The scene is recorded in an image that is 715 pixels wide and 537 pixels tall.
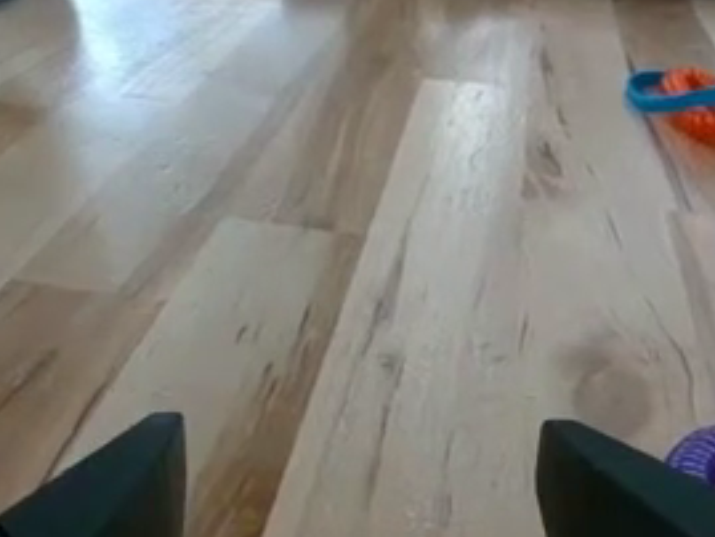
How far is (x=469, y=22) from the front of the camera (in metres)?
0.455

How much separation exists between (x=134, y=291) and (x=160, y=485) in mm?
140

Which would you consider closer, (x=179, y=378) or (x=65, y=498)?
(x=65, y=498)

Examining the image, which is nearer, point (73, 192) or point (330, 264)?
point (330, 264)

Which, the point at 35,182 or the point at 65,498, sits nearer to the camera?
the point at 65,498

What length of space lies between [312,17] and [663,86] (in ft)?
0.597

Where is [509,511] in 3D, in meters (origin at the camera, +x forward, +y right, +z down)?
(0.165, 0.029, 0.047)

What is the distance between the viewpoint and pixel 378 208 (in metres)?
0.271

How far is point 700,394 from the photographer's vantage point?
20.0 cm

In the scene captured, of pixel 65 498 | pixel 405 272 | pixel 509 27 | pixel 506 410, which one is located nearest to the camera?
pixel 65 498

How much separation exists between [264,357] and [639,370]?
88mm

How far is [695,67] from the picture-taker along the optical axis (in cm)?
40.9

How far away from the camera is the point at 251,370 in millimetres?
196

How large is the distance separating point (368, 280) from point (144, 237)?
0.066 meters

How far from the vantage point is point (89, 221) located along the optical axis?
9.91 inches

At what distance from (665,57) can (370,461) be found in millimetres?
314

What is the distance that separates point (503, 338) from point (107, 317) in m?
0.098

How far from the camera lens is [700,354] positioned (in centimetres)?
21.4

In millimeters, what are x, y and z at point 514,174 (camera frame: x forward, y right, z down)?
(298, 52, -31)

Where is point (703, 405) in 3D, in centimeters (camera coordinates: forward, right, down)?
(19.7, 7.7, 3.1)

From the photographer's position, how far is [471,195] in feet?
0.926

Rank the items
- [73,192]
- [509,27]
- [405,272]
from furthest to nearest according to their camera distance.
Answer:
[509,27] > [73,192] > [405,272]

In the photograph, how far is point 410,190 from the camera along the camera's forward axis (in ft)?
0.931
